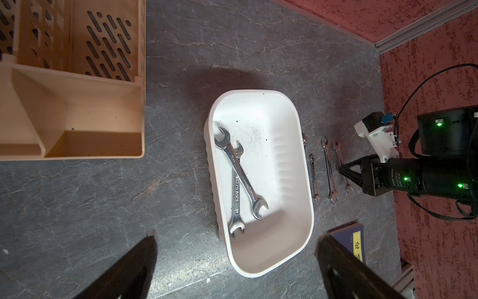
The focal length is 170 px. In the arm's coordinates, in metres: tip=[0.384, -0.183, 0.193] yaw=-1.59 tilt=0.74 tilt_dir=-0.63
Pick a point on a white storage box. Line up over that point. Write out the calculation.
White storage box: pixel (258, 115)
Spot straight below the gripper: (181, 197)
Offset right in the image ≈ 0.137 m
Offset up in the image ≈ 0.136 m
Image right, in the arm's axes = (cos(yaw), sin(yaw)) = (cos(-1.59), sin(-1.59)) = (-0.019, -1.000)
Image up, in the arm's axes = (-sin(yaw), cos(yaw)) = (1.000, -0.019)
Move = offset right × image right + offset up × image up = 0.137 × (-0.019, -1.000) + 0.136 × (1.000, -0.019) = (0.133, -0.140) m
New position = tip + move = (0.384, -0.183) + (0.133, -0.140) = (0.517, -0.323) m
Distance to move = √(0.133² + (-0.140)²) = 0.193 m
Lined up before moving (within 0.02 m)? 0.193 ≥ 0.02, so no
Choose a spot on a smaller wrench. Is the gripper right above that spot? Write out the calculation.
Smaller wrench: pixel (326, 144)
Spot straight below the gripper: (181, 197)
Offset right in the image ≈ 0.340 m
Offset up in the image ≈ 0.094 m
Image right, in the arm's axes = (cos(yaw), sin(yaw)) = (cos(-1.59), sin(-1.59)) = (-0.019, -1.000)
Image up, in the arm's axes = (-sin(yaw), cos(yaw)) = (1.000, -0.019)
Move = offset right × image right + offset up × image up = 0.340 × (-0.019, -1.000) + 0.094 × (1.000, -0.019) = (0.088, -0.342) m
New position = tip + move = (0.384, -0.183) + (0.088, -0.342) = (0.472, -0.525) m
Distance to move = √(0.088² + (-0.342)²) = 0.353 m
Lined up (within 0.02 m)? 0.353 ≥ 0.02, so no
